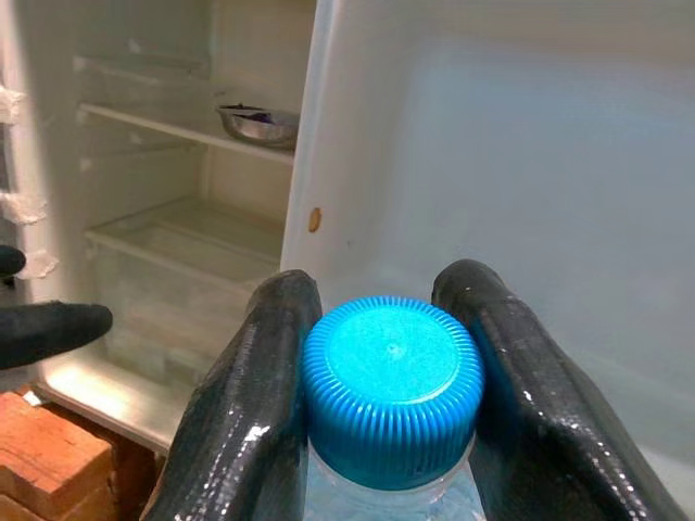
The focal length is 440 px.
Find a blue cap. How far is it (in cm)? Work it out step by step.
Location: (392, 368)
Edges: (384, 296), (406, 488)
Size in the image = sqrt((406 - 384)^2 + (488 - 296)^2) = 193 px
Physical size ≈ 3.1 cm
Depth = focal length * physical size / size in the image = 440 * 3.1 / 193 = 7.1 cm
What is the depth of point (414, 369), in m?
0.068
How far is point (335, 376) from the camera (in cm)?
6.7
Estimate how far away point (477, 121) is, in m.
0.245
